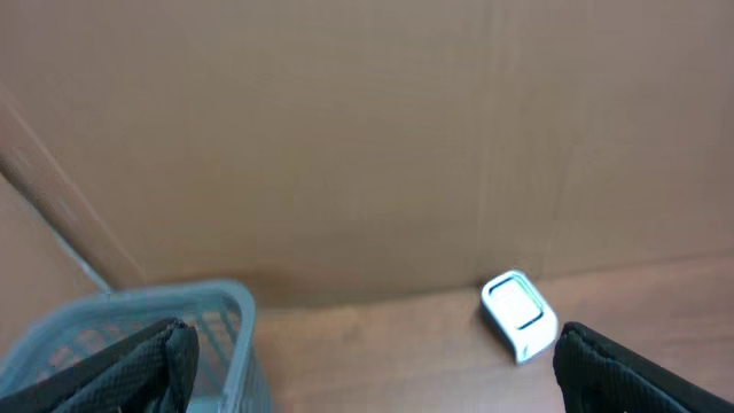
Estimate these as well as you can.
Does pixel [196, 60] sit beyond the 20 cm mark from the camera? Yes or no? Yes.
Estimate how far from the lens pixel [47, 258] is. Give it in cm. The depth is 64.6 cm.
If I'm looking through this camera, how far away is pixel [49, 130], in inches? I'd say 20.6 in.
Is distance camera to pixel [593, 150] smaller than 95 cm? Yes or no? Yes.
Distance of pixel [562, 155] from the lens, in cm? Estimated at 57.7 cm.
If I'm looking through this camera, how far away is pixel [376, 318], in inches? Roughly 29.4 in from the viewpoint.
